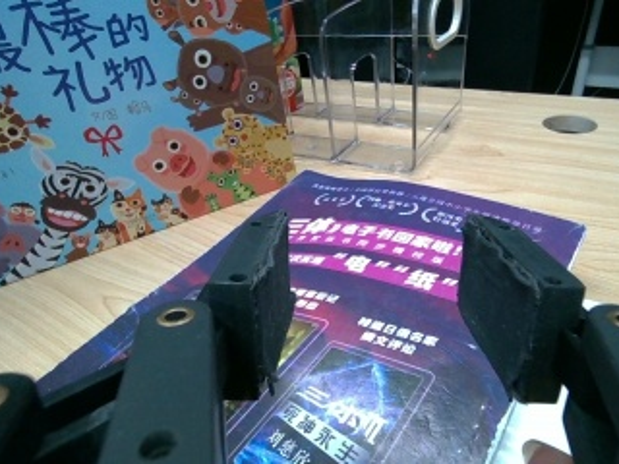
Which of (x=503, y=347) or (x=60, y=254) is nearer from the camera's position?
(x=503, y=347)

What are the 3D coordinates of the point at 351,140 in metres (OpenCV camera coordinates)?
(0.042, -0.091, 0.413)

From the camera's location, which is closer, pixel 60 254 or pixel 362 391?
pixel 362 391

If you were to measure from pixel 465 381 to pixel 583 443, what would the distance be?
0.255 feet

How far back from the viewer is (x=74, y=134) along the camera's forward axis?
0.288 m

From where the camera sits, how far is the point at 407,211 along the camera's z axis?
0.757 ft

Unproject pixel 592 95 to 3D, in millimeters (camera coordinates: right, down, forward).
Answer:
(1139, -549, 1595)

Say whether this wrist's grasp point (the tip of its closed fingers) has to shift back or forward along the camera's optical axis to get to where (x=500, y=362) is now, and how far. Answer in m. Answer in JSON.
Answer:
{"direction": "back", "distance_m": 0.026}

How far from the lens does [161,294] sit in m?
0.226

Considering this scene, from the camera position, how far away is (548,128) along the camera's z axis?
0.400 meters

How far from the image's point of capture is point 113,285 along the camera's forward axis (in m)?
0.293

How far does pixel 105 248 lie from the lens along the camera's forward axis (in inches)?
13.00

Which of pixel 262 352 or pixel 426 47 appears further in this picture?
pixel 426 47

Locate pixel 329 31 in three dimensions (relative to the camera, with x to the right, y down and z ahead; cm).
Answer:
(1.8, -16.8, 35.1)

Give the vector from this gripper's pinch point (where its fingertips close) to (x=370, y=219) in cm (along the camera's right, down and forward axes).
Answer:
(1.7, -1.6, 12.0)

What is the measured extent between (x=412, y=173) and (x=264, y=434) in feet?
0.897

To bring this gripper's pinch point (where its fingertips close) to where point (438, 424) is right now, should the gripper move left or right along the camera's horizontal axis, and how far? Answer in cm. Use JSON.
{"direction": "right", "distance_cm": 2.4}

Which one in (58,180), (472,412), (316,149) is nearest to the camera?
(472,412)

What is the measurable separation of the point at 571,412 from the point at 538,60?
67.64 inches

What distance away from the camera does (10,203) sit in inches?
11.38

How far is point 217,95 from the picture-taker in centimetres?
31.9

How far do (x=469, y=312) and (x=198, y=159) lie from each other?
27.4cm

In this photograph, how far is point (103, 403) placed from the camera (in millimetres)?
72

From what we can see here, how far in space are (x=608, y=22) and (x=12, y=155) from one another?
1.877m

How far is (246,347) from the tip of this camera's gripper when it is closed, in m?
0.046

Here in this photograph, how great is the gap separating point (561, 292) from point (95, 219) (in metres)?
0.319

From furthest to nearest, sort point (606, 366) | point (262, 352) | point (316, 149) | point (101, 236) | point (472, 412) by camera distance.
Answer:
1. point (316, 149)
2. point (101, 236)
3. point (472, 412)
4. point (262, 352)
5. point (606, 366)
